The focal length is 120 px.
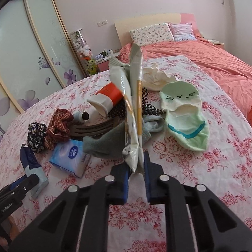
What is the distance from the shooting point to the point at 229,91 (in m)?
0.462

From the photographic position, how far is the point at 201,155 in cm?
12.0

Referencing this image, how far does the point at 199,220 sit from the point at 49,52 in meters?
1.927

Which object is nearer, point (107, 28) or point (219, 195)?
point (219, 195)

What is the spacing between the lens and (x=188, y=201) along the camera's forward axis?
57mm

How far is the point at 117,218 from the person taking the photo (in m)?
0.104

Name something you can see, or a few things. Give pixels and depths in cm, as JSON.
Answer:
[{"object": "pale green sock", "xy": [184, 116], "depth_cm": 16.0}, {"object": "crumpled snack wrapper", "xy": [133, 108], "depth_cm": 10.2}, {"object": "flowered cloth", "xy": [225, 171], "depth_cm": 9.5}]

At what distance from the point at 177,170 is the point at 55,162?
0.176 m

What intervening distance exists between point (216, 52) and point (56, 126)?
5.532 feet

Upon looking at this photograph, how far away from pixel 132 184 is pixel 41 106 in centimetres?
53.0

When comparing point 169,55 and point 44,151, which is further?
point 169,55

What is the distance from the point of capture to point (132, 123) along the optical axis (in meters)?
0.098

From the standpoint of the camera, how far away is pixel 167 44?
4.571 feet

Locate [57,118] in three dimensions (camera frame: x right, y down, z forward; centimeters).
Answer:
(-12.2, -1.3, 18.8)

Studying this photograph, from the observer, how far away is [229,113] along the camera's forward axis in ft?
0.460

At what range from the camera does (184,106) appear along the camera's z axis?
0.545 ft

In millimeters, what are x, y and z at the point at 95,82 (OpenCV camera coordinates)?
(-101, -142, 365)

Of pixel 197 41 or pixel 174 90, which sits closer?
pixel 174 90
